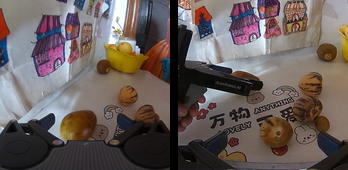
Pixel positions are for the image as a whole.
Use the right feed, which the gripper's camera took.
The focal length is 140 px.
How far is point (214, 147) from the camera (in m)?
0.098
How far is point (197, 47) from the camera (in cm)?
29.7
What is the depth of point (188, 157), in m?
0.073
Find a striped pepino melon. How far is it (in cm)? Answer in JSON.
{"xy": [275, 131], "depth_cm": 20.1}
